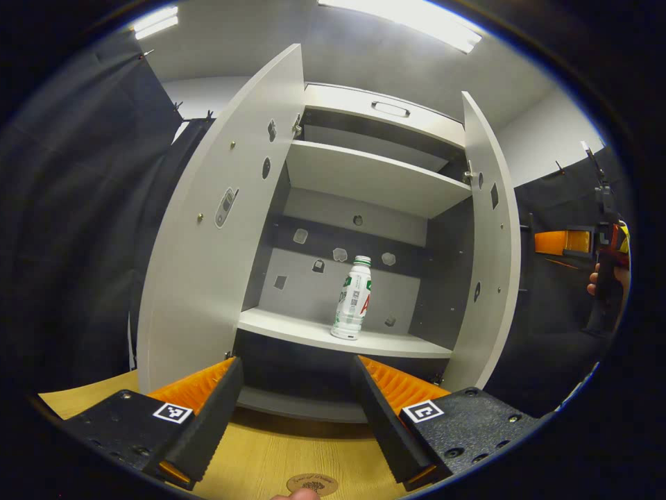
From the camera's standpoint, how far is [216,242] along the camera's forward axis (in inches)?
8.94

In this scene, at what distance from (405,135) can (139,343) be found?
2.448 feet

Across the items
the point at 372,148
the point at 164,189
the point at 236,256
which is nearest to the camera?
the point at 236,256

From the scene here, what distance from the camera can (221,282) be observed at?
264mm

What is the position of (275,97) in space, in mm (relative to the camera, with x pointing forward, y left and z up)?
(270, 81, 283)

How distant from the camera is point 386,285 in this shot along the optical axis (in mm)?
692

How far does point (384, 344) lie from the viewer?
0.459 meters

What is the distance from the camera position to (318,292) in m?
0.662

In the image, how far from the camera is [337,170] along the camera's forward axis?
0.563 m

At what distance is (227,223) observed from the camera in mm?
246

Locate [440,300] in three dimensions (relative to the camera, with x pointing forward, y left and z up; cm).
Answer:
(55.4, -30.4, -15.4)

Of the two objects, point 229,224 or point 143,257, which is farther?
point 143,257

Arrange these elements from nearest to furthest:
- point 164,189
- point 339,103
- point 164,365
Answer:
point 164,365 < point 339,103 < point 164,189

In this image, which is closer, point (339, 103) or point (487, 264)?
point (487, 264)

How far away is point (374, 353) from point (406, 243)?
1.471 feet

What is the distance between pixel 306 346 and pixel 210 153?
58.9 cm

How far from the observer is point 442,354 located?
15.89 inches

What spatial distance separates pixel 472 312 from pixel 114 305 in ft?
3.708

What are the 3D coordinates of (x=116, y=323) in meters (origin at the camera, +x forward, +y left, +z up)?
(0.496, 0.817, -0.327)

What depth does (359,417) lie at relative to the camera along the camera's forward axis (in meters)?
0.357

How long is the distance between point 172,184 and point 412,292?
115.0cm

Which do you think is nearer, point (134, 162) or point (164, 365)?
point (164, 365)

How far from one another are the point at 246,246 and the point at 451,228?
555 millimetres
